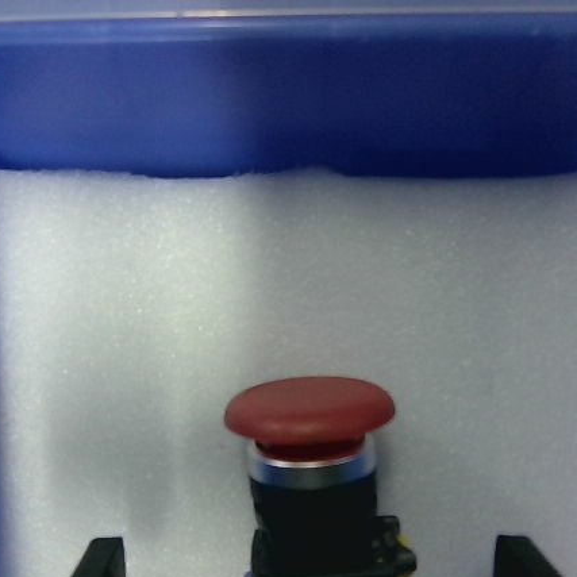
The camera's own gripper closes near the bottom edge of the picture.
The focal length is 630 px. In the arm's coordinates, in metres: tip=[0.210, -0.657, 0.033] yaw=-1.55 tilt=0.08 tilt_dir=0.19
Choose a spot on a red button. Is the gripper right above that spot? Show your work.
Red button: pixel (312, 418)
Where the gripper would land: (315, 551)
Error right in the image ~ -0.001 m
Error up in the image ~ 0.039 m
Image right, in the arm's axes = (cos(yaw), sin(yaw)) = (cos(-1.55), sin(-1.55)) = (0.021, -1.000)
Image up, in the arm's axes = (-sin(yaw), cos(yaw)) = (1.000, 0.021)
Move = error right * image right + error up * image up = -0.001 * (0.021, -1.000) + 0.039 * (1.000, 0.021) = (0.039, 0.002) m
Target = tip + move = (0.210, -0.657) + (0.039, 0.002) = (0.249, -0.655) m
Length of the move = sqrt(0.039**2 + 0.002**2) = 0.039 m
Lined up (within 0.02 m)? 0.039 >= 0.02, so no
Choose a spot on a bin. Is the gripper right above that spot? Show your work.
Bin: pixel (406, 88)
Where the gripper would land: (315, 551)
Error right in the image ~ 0.020 m
Error up in the image ~ 0.110 m
Image right, in the arm's axes = (cos(yaw), sin(yaw)) = (cos(-1.55), sin(-1.55)) = (0.021, -1.000)
Image up, in the arm's axes = (-sin(yaw), cos(yaw)) = (1.000, 0.021)
Move = error right * image right + error up * image up = 0.020 * (0.021, -1.000) + 0.110 * (1.000, 0.021) = (0.110, -0.018) m
Target = tip + move = (0.210, -0.657) + (0.110, -0.018) = (0.320, -0.675) m
Length of the move = sqrt(0.110**2 + (-0.018)**2) = 0.111 m
Lined up (within 0.02 m)? 0.111 >= 0.02, so no
